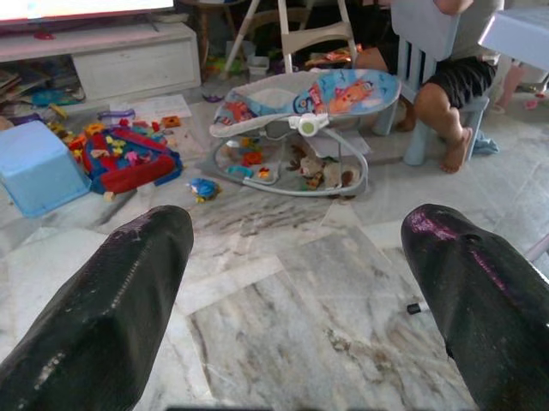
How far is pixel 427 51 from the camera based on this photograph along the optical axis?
1.231 metres

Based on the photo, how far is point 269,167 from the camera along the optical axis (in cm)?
140.5

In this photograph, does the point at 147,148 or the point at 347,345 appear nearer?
the point at 347,345

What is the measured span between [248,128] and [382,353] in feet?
2.621

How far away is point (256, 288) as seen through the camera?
1000mm

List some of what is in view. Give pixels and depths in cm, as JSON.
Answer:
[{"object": "person", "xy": [445, 76], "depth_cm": 119.6}]

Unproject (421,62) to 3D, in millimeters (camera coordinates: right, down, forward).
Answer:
(538, -538, 1296)

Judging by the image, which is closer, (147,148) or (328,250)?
(328,250)

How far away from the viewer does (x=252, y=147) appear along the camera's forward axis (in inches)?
58.44

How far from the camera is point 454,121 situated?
4.070 feet

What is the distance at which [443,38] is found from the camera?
1.128 meters

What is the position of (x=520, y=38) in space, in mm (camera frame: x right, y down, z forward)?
(323, -224, 462)

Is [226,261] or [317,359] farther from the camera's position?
[226,261]

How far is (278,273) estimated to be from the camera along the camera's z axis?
104.1 centimetres

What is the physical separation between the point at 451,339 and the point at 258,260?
100.6cm

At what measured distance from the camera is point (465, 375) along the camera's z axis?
0.245ft

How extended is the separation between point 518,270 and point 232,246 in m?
1.065

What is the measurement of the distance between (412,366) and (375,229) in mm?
458
